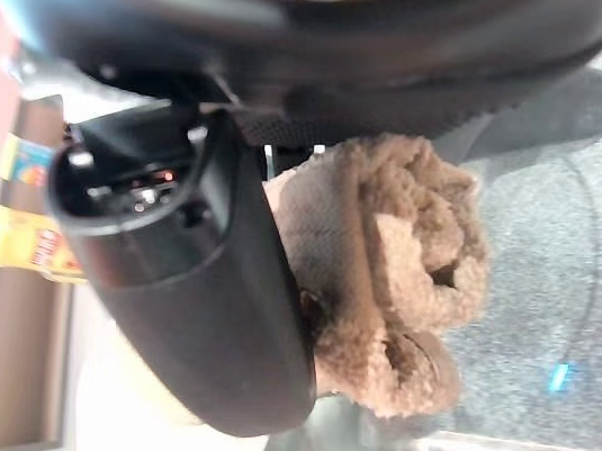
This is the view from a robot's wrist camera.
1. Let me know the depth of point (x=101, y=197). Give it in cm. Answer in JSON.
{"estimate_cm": 5.8}
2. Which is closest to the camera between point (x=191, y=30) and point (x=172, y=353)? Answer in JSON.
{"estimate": "point (x=191, y=30)"}
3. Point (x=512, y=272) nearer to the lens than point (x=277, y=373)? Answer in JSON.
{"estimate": false}
